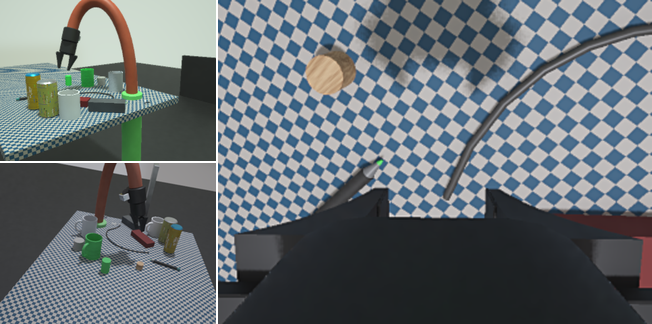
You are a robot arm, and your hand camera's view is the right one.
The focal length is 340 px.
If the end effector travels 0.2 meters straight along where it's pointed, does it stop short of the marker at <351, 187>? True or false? false
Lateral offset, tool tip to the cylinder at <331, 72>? 0.075 meters to the left
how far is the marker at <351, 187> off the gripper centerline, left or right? 0.072 meters to the left
